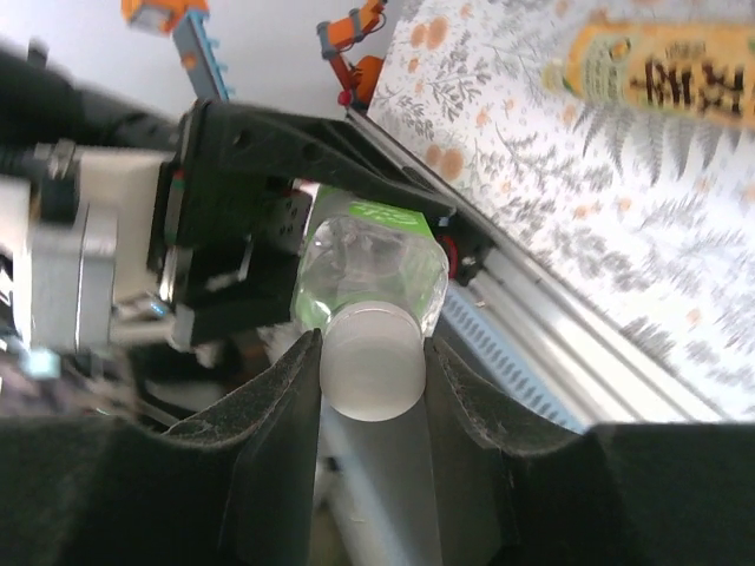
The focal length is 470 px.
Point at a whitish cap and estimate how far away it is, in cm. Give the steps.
Pixel: (374, 387)
Edge pixels: (372, 302), (372, 421)
Span in pixels = 421 - 302 = 119 px
True span ≈ 3.7 cm
Distance = focal length · true span / span in pixels = 470 · 3.7 / 119 = 14.6 cm
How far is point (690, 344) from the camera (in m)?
0.353
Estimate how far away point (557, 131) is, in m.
0.452
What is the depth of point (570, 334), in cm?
44.0
